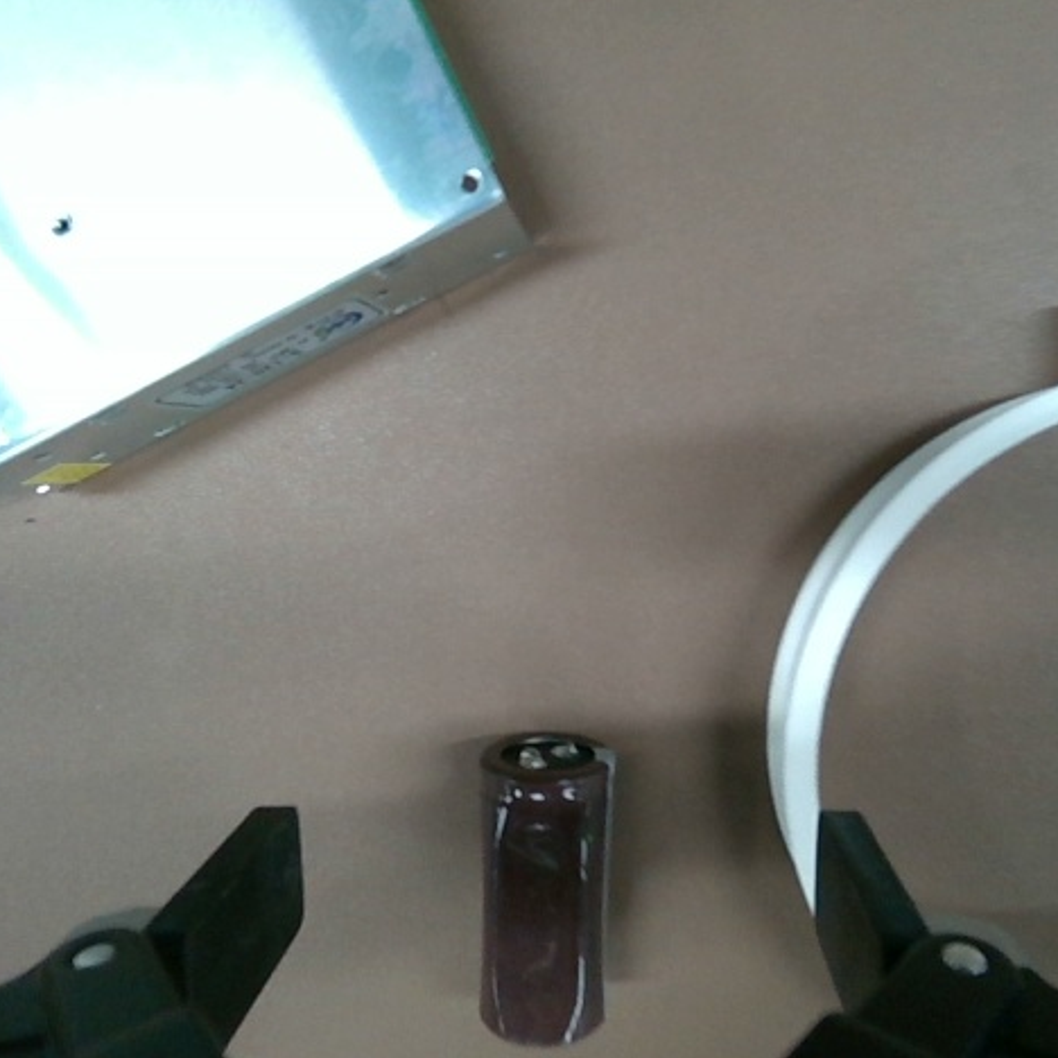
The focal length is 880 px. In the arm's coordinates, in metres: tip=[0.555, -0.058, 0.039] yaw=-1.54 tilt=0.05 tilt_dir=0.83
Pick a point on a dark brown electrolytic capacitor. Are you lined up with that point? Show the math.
Dark brown electrolytic capacitor: at (548, 778)
Where the gripper would land: (568, 813)
Offset right in the picture ≈ -0.005 m
Offset up in the picture ≈ 0.008 m
Picture right, in the arm's axes = (cos(yaw), sin(yaw)) = (cos(-1.54), sin(-1.54)) = (0.031, -1.000)
Picture up, in the arm's axes = (-sin(yaw), cos(yaw)) = (1.000, 0.031)
Move = offset right · picture right + offset up · picture up = -0.005 · (0.031, -1.000) + 0.008 · (1.000, 0.031) = (0.008, 0.005) m
New position = tip + move = (0.555, -0.058) + (0.008, 0.005) = (0.563, -0.053) m
Length of the move = √(0.008² + 0.005²) = 0.009 m
Lined up (within 0.02 m)? 0.009 < 0.02, so yes
